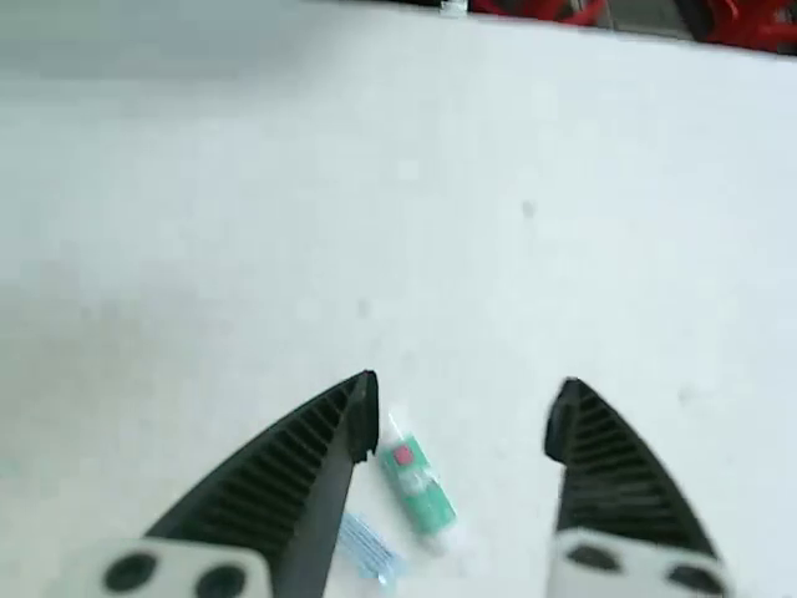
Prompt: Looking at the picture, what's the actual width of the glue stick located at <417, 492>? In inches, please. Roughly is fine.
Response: Just about 1 in.

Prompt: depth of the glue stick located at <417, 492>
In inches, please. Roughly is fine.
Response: That's 11 in.

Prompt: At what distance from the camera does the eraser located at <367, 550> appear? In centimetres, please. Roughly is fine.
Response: Looks like 27 cm.

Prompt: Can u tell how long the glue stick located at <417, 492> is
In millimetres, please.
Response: Roughly 70 mm at its longest.

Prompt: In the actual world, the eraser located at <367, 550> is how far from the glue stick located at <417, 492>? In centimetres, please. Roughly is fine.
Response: 4 cm or so.

